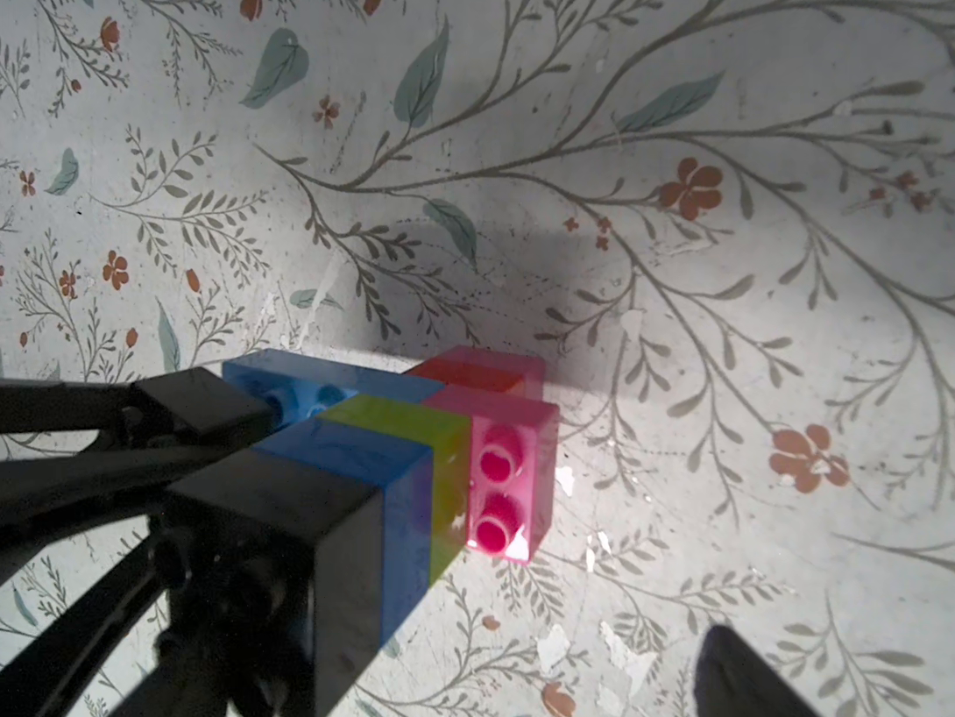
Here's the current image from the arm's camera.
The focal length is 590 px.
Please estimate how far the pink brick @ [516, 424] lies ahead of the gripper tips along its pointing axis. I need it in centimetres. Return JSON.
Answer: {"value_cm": 4.8}
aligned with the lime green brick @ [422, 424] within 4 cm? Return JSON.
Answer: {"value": true}
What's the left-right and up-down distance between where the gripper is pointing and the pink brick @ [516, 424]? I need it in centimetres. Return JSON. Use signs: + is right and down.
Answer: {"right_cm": 0.9, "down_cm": -0.8}
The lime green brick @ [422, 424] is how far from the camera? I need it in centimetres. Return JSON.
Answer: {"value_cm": 12.8}
